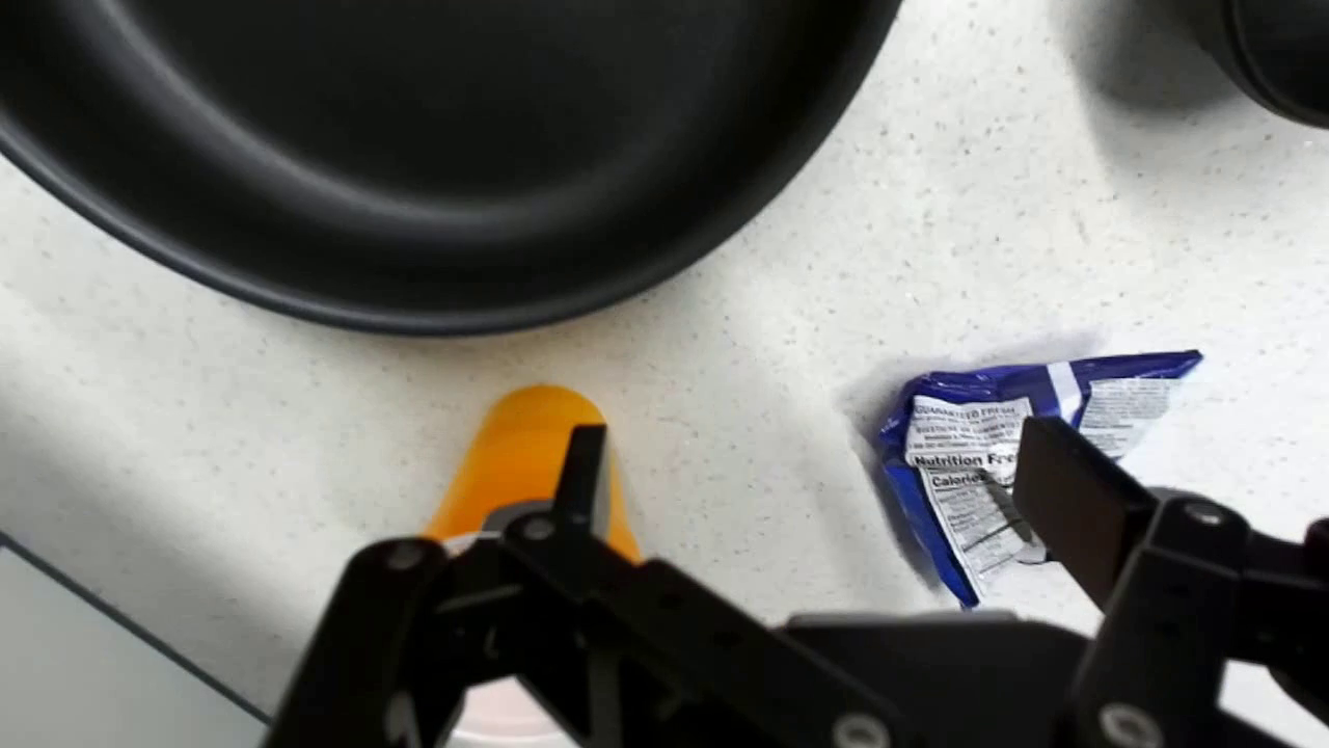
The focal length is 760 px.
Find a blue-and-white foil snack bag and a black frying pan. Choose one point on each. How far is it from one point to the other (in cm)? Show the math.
Blue-and-white foil snack bag: at (961, 411), depth ≈ 31.0 cm
Black frying pan: at (431, 167), depth ≈ 27.4 cm
Difference across the image ≈ 22.5 cm
Depth difference = 31.0 - 27.4 = 3.6 cm
Straight-line distance = √(difference across the image² + depth difference²) = √(22.5² + 3.6²) = 22.8 cm
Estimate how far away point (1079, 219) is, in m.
0.309
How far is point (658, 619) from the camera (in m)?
0.086
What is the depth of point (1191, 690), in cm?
7.3
